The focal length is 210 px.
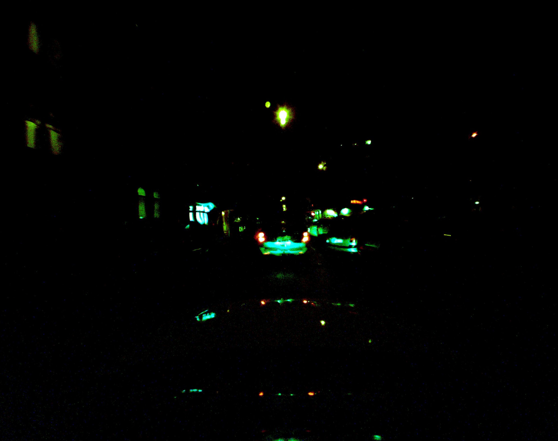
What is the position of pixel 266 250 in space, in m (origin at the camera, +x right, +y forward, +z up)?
(-0.60, 7.51, -1.12)

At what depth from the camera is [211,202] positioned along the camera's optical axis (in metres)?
23.1

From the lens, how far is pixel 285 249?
7.51 metres

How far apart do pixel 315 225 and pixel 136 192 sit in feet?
39.2

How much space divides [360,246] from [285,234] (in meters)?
2.71

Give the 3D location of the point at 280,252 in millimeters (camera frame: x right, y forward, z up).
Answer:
(-75, 7492, -1166)

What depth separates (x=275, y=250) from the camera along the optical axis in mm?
7477

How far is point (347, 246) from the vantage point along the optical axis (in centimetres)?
767

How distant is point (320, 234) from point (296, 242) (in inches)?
261

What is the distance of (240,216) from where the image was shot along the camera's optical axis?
5251 cm

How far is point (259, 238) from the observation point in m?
7.69

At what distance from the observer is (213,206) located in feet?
69.3

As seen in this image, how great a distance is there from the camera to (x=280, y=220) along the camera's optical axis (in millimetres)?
7670

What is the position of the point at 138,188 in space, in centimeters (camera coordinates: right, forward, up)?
(-799, 1156, 170)

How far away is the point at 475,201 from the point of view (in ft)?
44.7
